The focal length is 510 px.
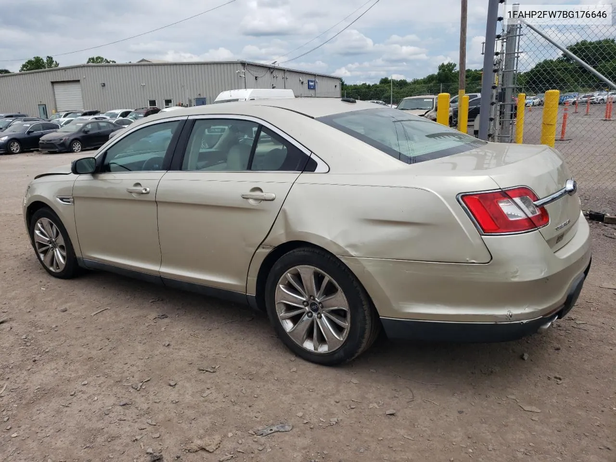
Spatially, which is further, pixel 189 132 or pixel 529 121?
pixel 529 121

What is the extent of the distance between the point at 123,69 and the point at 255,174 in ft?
158

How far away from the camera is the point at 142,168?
4.07 meters

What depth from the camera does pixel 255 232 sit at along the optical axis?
323 centimetres

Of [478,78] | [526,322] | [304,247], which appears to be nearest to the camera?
[526,322]

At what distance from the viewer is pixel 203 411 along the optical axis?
2.79 m

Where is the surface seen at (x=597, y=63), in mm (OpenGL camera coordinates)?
(3825, 2216, -6750)

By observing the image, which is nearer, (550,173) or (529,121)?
(550,173)

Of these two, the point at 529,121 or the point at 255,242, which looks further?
the point at 529,121

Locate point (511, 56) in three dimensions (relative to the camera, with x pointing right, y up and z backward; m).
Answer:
(2.58, 2.22, -6.49)

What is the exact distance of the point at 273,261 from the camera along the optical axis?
328 centimetres

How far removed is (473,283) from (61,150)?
21.6 metres

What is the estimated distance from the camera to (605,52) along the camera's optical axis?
21.3 feet

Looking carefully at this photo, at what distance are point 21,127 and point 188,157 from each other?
23165 millimetres

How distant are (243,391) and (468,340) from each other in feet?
4.26

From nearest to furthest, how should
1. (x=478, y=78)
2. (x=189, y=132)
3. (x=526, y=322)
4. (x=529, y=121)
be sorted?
1. (x=526, y=322)
2. (x=189, y=132)
3. (x=529, y=121)
4. (x=478, y=78)

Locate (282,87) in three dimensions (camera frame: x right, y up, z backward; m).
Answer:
(-2.54, 14.38, -51.31)

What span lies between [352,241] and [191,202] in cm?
133

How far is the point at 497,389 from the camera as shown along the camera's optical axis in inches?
113

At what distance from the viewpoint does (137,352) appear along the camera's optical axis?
11.4 feet

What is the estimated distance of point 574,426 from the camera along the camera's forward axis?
8.30 ft

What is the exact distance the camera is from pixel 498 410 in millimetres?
2693

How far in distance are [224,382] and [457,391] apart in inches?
53.4
